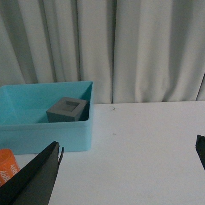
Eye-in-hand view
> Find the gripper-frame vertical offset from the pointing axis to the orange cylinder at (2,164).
7.2 inches down
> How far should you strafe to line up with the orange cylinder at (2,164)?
8.0 inches left
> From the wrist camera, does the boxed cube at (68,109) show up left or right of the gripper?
left
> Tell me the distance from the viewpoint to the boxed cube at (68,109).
19.0 inches
